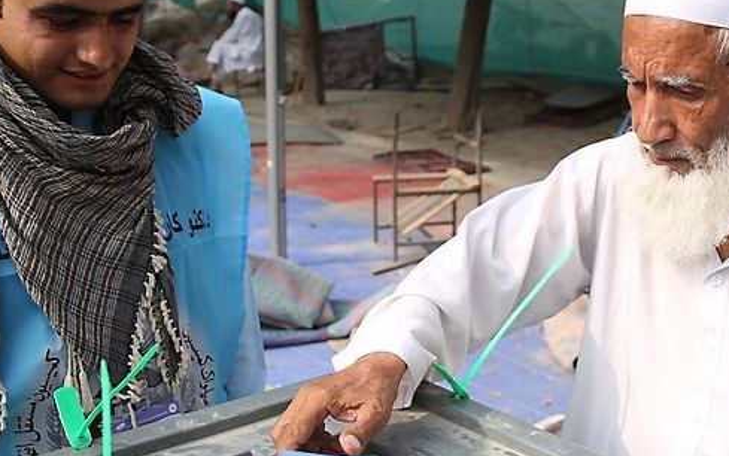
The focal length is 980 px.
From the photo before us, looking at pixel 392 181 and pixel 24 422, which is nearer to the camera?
pixel 24 422

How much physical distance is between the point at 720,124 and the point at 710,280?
260 millimetres

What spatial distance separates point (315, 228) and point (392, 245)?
0.88 metres

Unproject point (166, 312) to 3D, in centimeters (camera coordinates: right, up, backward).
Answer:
(-31, -14, -162)

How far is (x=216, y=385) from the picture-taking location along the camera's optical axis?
1.76 meters

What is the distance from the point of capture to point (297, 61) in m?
18.0

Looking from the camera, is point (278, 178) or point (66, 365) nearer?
point (66, 365)

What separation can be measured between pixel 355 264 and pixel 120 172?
564 cm

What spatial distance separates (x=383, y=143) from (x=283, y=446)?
36.6 feet

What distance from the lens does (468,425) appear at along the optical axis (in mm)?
1316

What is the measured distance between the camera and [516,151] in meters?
12.1

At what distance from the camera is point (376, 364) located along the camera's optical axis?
1353 millimetres

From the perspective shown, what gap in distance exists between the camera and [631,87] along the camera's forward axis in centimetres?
159

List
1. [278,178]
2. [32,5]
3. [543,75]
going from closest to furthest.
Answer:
1. [32,5]
2. [278,178]
3. [543,75]

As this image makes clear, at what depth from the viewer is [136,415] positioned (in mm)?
1633

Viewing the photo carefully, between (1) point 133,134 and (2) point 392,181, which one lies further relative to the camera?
(2) point 392,181

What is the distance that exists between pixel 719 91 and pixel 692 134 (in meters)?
0.08

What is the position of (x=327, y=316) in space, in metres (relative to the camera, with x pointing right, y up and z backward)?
(-0.21, -0.53, -5.91)

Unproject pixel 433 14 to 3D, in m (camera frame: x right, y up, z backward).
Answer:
(1.25, 3.79, -17.71)

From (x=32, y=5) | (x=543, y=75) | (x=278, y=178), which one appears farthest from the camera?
(x=543, y=75)

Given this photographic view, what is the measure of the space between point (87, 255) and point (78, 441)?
381 millimetres

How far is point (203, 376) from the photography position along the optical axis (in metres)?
1.72

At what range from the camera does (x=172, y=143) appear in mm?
1745
